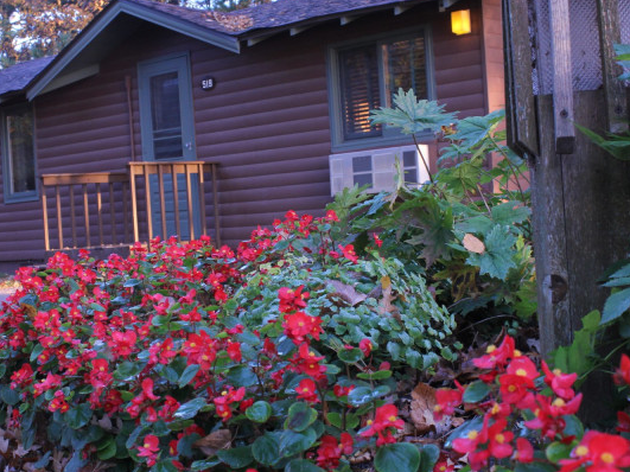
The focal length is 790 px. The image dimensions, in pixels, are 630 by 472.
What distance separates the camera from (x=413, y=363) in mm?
2528

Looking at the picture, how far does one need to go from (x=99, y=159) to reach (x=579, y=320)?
34.6ft

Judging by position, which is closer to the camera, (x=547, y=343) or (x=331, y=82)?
(x=547, y=343)

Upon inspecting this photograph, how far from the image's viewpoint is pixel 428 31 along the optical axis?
8824mm

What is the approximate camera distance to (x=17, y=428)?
2.99 metres

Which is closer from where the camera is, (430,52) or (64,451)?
(64,451)

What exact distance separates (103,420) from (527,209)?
1.66m

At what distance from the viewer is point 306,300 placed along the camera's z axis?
2528mm

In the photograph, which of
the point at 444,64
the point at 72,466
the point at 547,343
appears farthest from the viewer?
the point at 444,64

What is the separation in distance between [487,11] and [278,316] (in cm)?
693

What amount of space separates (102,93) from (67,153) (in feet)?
3.94

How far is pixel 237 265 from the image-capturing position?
145 inches

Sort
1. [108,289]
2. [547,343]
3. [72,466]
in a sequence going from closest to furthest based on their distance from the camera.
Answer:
[547,343], [72,466], [108,289]

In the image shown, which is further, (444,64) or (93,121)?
(93,121)

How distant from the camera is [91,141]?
38.4 ft

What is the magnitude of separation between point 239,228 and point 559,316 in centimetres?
859

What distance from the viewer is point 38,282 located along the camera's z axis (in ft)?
11.2

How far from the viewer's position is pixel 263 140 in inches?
397

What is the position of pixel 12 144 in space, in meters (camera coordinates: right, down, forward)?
(-5.08, -1.55, 12.93)

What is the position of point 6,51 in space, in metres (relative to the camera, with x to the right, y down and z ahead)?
(-9.73, -5.82, 24.23)

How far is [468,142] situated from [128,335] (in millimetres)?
1467

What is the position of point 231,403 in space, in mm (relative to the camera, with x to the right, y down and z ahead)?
(-211, 425, 1991)

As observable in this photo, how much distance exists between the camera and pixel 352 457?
2105 millimetres
